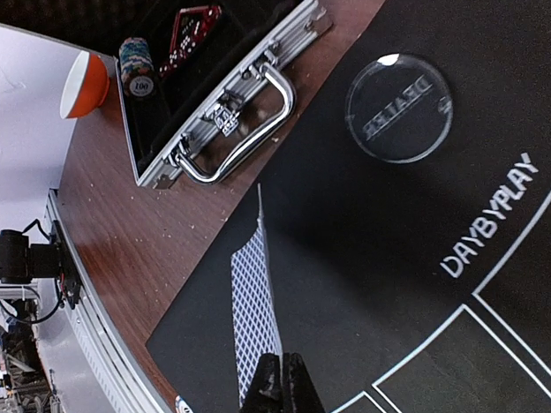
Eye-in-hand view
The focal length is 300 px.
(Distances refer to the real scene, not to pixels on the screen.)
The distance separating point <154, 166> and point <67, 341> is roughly 47.7cm.
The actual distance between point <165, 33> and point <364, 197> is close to 29.3cm.
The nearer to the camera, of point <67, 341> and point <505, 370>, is point <505, 370>.
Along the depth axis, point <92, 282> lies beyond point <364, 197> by 21.1cm.
